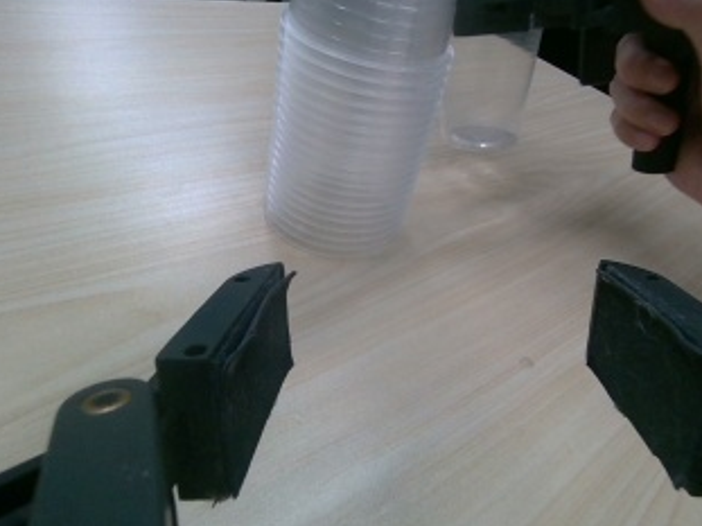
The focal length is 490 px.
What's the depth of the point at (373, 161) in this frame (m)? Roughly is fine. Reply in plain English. The camera sees the point at (373, 161) at a depth of 0.20 meters.
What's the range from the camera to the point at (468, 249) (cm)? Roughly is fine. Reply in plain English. In this image, the depth of the point at (468, 249) is roughly 26 centimeters.
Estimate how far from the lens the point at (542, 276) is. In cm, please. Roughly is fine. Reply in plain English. From the lens, the point at (542, 276) is about 25 centimeters away.
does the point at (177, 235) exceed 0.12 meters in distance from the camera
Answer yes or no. Yes
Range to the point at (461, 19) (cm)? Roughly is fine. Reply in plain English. The point at (461, 19) appears at a camera distance of 24 centimeters.
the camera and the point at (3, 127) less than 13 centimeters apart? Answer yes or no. No
